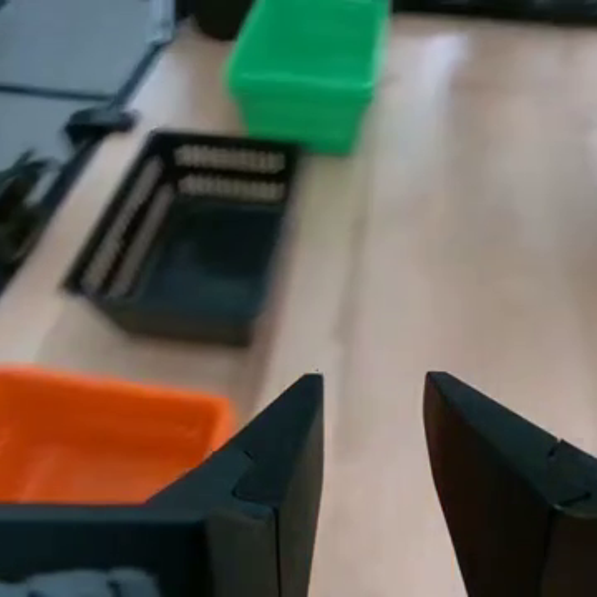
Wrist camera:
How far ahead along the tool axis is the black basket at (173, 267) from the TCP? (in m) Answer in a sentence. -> The forward distance from the fingertips along the gripper's axis to the black basket at (173, 267) is 0.256 m.
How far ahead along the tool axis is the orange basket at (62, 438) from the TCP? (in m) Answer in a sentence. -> The forward distance from the fingertips along the gripper's axis to the orange basket at (62, 438) is 0.130 m.
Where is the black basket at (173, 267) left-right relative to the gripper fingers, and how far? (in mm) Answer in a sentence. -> The left/right displacement of the black basket at (173, 267) relative to the tool tip is 112 mm left.
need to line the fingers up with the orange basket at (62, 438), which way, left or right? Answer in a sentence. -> The orange basket at (62, 438) lies to the gripper's left.
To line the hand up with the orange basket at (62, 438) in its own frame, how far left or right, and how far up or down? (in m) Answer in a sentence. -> To center the orange basket at (62, 438) on the tool axis, the gripper moves 0.140 m left and 0.102 m down.
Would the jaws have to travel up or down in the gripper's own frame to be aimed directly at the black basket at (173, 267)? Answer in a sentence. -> To aim directly at the black basket at (173, 267), the end effector must shift, in its own frame, down.
